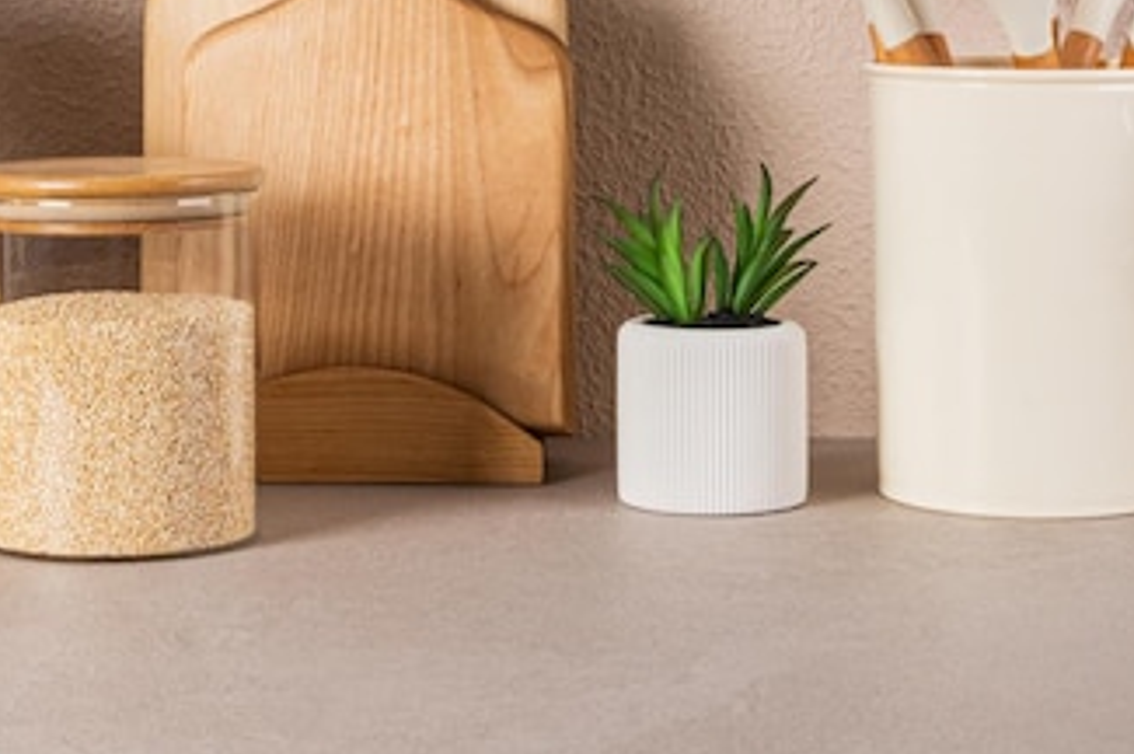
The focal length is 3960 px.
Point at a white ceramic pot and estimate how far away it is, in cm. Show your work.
Pixel: (1031, 287)
Opposite edges: (1027, 71), (1031, 514)
Size in pixels = √((1031 − 1027)² + (514 − 71)²) = 443 px
Real size ≈ 15.7 cm
Depth = focal length × real size / size in pixels = 3960 × 15.7 / 443 = 140.3 cm
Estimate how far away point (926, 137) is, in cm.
141.8
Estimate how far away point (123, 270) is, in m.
1.429
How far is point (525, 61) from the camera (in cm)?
148.0
